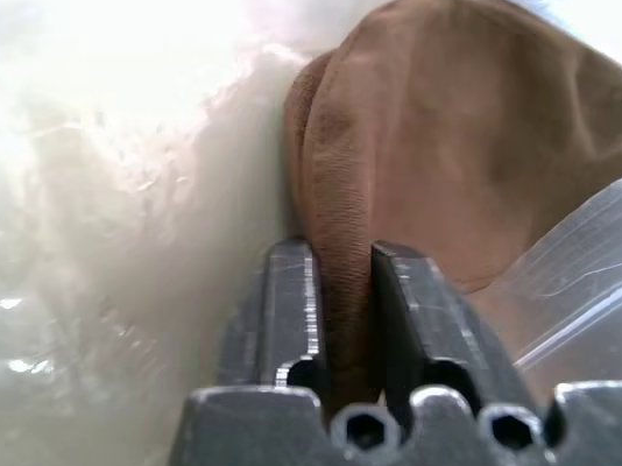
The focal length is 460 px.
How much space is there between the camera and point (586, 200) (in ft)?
0.48

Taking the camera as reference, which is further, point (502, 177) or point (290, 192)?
point (502, 177)

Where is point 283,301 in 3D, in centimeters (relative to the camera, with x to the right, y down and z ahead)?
(-0.4, 1.0, 6.9)

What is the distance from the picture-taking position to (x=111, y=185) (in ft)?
0.29

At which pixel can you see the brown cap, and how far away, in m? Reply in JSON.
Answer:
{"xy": [464, 134], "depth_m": 0.134}

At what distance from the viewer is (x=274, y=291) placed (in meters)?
0.07

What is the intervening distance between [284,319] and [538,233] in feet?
0.36

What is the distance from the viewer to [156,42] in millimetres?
97

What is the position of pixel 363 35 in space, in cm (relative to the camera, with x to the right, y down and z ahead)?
(1.2, -4.6, 10.8)

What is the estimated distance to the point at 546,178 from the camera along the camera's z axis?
5.64 inches

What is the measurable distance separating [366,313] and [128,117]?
0.200 ft

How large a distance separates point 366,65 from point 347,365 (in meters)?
0.07

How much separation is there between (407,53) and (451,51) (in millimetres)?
18

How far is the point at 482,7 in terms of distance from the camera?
0.440ft

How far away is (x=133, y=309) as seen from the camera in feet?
0.28

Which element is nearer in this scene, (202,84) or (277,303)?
(277,303)

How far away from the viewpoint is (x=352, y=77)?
0.327 feet

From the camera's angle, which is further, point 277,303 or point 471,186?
point 471,186
